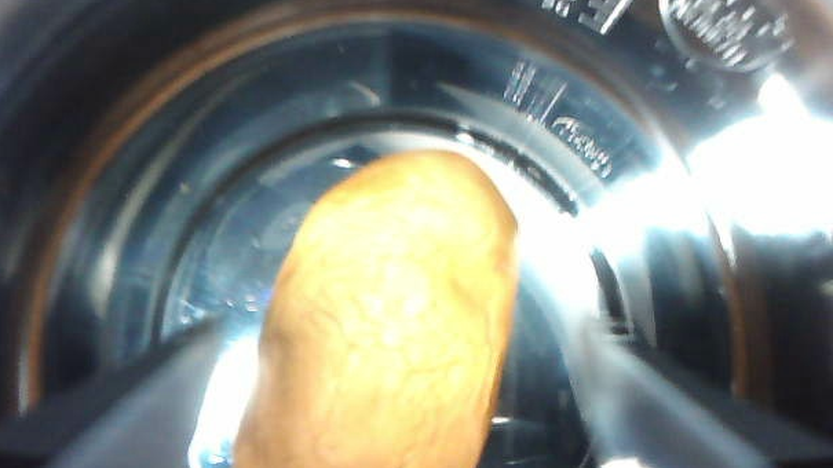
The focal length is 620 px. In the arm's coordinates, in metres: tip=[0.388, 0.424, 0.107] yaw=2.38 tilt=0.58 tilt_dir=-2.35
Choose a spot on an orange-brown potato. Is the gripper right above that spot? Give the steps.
Orange-brown potato: at (393, 309)
Going straight down, the gripper lands at: (402, 329)
Offset right in the picture ≈ -0.002 m
Offset up in the picture ≈ 0.004 m
Picture right, in the arm's axes = (cos(yaw), sin(yaw)) = (cos(2.38), sin(2.38)) = (-0.724, 0.690)
Picture up, in the arm's axes = (-sin(yaw), cos(yaw)) = (-0.690, -0.724)
Move = offset right × picture right + offset up × picture up = -0.002 × (-0.724, 0.690) + 0.004 × (-0.690, -0.724) = (-0.001, -0.004) m
New position = tip + move = (0.388, 0.424) + (-0.001, -0.004) = (0.387, 0.420) m
Distance to move = √((-0.001)² + (-0.004)²) = 0.004 m
Lined up (within 0.02 m)? 0.004 < 0.02, so yes
